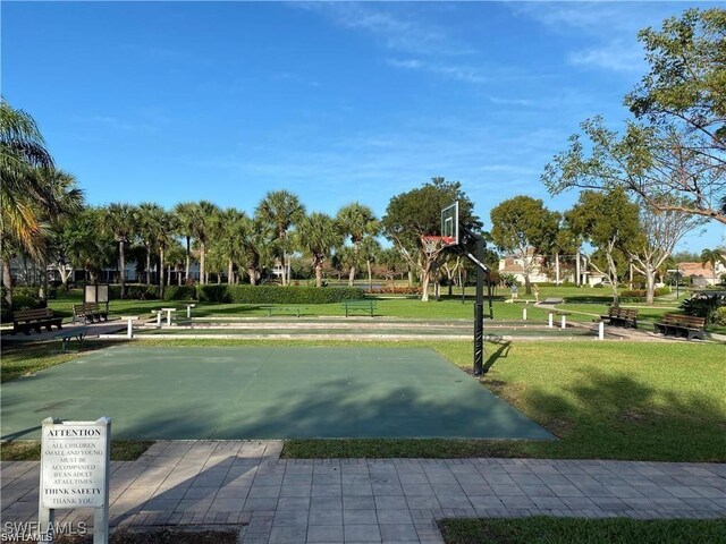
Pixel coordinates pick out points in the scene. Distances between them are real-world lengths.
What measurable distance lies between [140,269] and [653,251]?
62.1 metres

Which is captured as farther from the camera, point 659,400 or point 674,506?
point 659,400

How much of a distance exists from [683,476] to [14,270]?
7181cm

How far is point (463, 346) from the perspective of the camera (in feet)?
52.3

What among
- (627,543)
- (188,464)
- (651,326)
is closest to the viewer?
(627,543)

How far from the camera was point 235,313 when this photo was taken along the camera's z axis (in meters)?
29.4

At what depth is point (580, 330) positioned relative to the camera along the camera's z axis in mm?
21734

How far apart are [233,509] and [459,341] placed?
13373 millimetres

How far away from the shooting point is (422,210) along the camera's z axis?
44.0 m

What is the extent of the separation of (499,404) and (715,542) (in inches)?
190

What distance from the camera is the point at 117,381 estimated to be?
10164mm

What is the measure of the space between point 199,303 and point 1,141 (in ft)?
96.2

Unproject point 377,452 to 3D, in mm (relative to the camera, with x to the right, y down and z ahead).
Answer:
(166, 2115, 6039)

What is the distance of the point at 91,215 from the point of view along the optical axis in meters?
47.8

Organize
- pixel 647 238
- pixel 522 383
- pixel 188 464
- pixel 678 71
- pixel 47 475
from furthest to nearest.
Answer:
pixel 647 238, pixel 678 71, pixel 522 383, pixel 188 464, pixel 47 475

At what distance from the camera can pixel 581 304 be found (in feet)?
142

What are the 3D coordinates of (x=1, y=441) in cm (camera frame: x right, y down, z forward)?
(-444, 208, 635)

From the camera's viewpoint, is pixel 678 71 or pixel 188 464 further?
pixel 678 71

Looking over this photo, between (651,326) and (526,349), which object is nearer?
(526,349)

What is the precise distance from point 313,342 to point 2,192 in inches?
355

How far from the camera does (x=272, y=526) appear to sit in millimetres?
4145

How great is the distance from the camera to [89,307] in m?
21.8

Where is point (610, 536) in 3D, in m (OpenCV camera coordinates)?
(1.93, 2.06, 4.02)
